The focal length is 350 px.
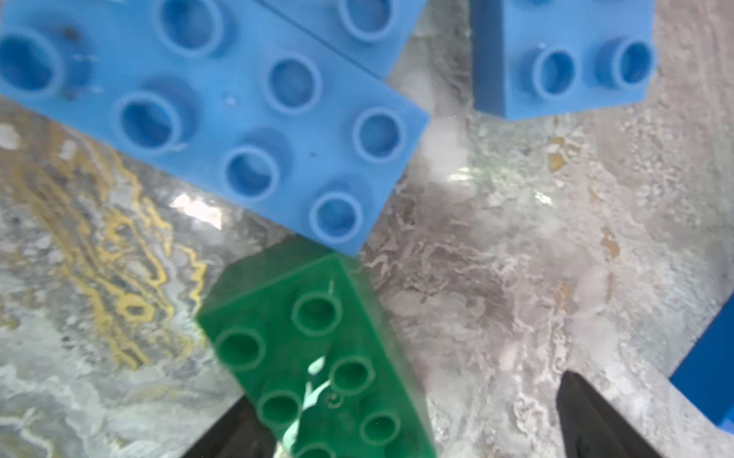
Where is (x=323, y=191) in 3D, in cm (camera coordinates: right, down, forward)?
(-0.7, -0.7, 6.6)

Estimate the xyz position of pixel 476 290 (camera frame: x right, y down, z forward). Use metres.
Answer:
(0.033, 0.017, 0.101)

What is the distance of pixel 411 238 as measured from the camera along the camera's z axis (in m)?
0.094

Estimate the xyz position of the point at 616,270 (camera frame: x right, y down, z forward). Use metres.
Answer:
(0.079, 0.012, 0.101)

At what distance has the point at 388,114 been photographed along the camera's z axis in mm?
59

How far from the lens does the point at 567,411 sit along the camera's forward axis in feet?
0.277

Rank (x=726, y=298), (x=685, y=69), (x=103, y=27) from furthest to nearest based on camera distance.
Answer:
(x=726, y=298) > (x=685, y=69) > (x=103, y=27)

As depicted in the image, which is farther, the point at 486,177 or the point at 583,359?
the point at 583,359

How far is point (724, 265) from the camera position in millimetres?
103

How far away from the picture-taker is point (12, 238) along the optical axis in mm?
89

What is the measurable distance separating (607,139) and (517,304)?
5.2 centimetres

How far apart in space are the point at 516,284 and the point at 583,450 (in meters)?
0.040

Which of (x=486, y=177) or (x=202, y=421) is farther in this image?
(x=202, y=421)

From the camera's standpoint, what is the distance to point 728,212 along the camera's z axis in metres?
0.096

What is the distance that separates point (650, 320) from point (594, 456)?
0.208 feet

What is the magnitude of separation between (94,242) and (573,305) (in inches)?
5.11

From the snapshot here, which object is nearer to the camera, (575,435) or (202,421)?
(575,435)

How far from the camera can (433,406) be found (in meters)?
0.116

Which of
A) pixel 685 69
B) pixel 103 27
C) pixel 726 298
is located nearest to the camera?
pixel 103 27

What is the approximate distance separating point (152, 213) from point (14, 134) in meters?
0.028

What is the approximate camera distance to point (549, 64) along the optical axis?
6.0cm

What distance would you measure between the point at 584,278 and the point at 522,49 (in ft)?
0.241

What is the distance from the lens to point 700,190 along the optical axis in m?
0.093
